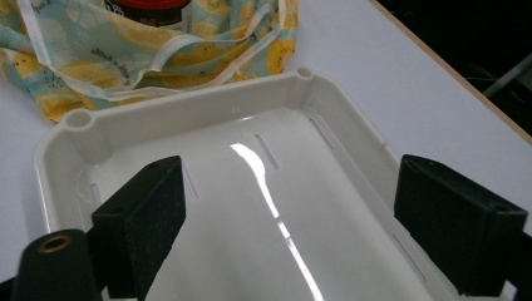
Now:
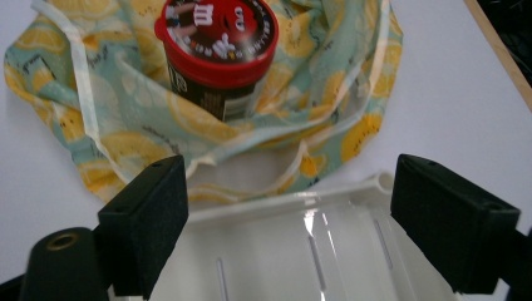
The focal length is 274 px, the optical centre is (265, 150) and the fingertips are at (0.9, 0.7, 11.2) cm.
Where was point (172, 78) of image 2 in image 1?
[109, 8]
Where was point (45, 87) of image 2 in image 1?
out of view
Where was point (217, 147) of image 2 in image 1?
[158, 53]
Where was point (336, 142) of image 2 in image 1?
[261, 60]
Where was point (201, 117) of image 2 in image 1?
[139, 26]
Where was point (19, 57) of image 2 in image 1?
out of view
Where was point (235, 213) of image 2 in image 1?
[181, 102]
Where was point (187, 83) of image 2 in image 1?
[123, 10]
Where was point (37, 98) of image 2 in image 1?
out of view
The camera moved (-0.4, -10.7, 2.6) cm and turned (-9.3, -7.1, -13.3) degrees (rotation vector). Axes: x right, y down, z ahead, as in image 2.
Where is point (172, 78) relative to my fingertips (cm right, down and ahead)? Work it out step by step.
Match in image 1: (109, 8)
Lens distortion: small
Corrected for the turn = (109, 8) rotated by (9.3, 7.1, 13.3) degrees = (179, -75)
Disparity in y = -75 - 78 = -153 px
Pixels from centre = -75 - 150 = -225 px
Depth = (focal length · move down - pixels from centre · move ahead) / disparity = (274 · (-10.7) - (-225) · 2.6) / (-153) = (-2931.8 - (-585)) / (-153) = -2346.8 / (-153) = 15.3 cm
Right of the camera = (x - centre x) · depth / focal length = (172 - 265) · 15.3 / 274 = -5.2 cm
Down from the camera = (y - centre y) · depth / focal length = (78 - 150) · 15.3 / 274 = -4.0 cm
Offset = (right, down, depth) - fingertips = (-5.2, -4.0, 15.3) - (0.9, 0.7, 11.2) = (-6.1, -4.7, 4.1) cm
Would closing now pinch that exact spot? no
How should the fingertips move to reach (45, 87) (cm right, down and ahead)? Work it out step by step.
Match in image 1: out of view, so can't triangulate
Estimated depth ≈ 15.3 cm
Right of the camera = (x - centre x) · depth / focal length = (45 - 265) · 15.3 / 274 = -12.3 cm
Down from the camera = (y - centre y) · depth / focal length = (87 - 150) · 15.3 / 274 = -3.5 cm
Offset = (right, down, depth) - fingertips = (-12.3, -3.5, 15.3) - (0.9, 0.7, 11.2) = (-13.2, -4.2, 4.1) cm
Would closing now pinch that exact spot? no
